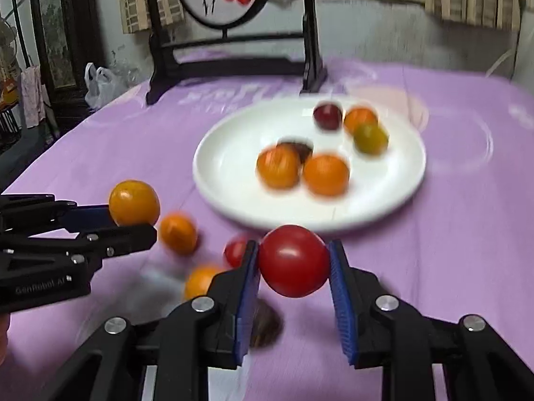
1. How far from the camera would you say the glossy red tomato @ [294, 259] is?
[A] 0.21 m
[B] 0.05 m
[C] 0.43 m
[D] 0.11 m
[D]
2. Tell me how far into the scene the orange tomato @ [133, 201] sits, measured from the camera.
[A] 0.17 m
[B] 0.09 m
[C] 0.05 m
[A]
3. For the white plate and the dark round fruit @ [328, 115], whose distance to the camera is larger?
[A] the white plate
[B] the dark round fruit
[B]
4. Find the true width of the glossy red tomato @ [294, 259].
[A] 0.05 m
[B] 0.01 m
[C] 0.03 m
[C]
